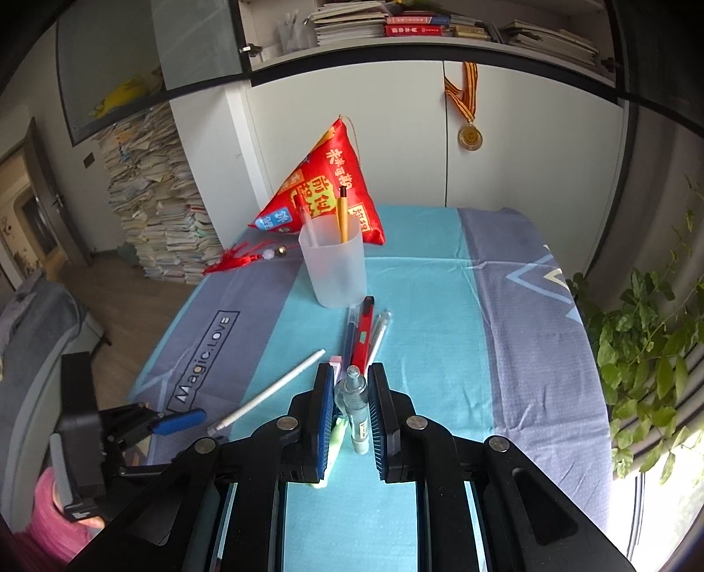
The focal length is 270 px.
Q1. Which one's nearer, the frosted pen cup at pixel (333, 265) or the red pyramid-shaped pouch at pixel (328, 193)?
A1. The frosted pen cup

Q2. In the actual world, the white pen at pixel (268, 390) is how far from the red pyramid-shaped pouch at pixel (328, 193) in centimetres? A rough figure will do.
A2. Around 27 centimeters

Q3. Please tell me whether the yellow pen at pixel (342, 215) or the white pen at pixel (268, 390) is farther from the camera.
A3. The yellow pen

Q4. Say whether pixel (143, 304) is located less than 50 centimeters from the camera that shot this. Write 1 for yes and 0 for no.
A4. 0

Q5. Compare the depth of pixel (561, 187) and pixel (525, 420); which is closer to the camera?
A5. Pixel (525, 420)

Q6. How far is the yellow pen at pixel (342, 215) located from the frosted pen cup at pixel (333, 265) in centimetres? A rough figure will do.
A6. Around 6 centimeters

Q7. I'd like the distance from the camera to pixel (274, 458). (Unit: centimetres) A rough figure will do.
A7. Around 6 centimeters

